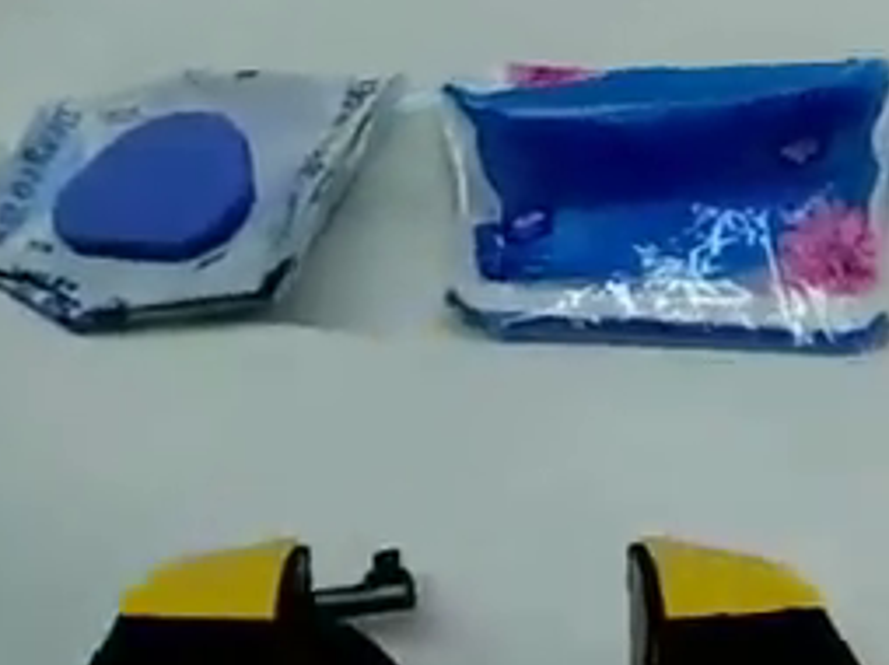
Would a 20 centimetres slot accommodate the blue bag widthwise? yes
Which object has the greater depth, the blue bag or the blue lid? blue lid
